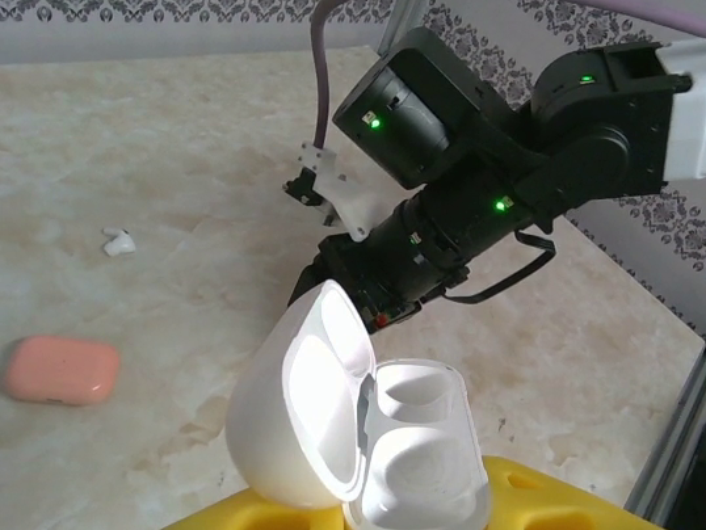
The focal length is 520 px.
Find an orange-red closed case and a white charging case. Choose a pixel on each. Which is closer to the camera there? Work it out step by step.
Orange-red closed case: at (58, 367), depth ≈ 32.5 cm
White charging case: at (394, 465), depth ≈ 7.7 cm
Compare the depths: 7.7 < 32.5
Answer: white charging case
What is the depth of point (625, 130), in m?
0.247
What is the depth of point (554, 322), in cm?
59.6
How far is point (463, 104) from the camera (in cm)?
26.3
